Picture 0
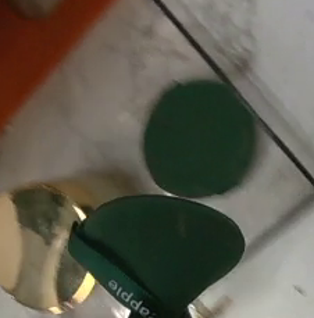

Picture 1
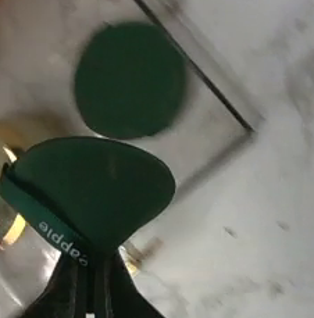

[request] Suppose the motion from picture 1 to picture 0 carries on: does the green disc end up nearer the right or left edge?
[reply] right
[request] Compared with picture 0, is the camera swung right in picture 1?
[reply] yes
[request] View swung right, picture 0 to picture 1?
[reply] yes
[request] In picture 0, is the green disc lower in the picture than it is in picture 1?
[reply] yes
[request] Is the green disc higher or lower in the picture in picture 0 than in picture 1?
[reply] lower
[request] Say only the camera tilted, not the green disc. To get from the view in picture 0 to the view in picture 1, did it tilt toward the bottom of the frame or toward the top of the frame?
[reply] toward the bottom of the frame
